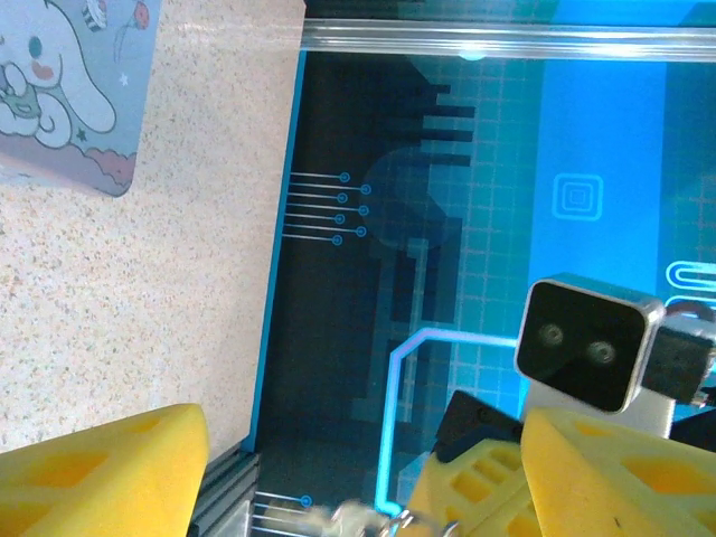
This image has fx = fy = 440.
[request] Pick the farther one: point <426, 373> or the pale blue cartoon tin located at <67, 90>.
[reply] Point <426, 373>
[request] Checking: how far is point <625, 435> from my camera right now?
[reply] 7.5 centimetres
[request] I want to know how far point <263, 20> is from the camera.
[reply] 56.3 centimetres
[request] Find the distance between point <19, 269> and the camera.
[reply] 25.1 centimetres
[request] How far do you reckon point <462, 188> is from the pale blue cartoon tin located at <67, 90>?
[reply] 62.6 centimetres
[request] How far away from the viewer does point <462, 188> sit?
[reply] 73.0 centimetres
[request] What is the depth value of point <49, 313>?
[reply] 27.4 centimetres
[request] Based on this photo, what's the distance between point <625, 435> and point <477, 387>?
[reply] 65.2 centimetres
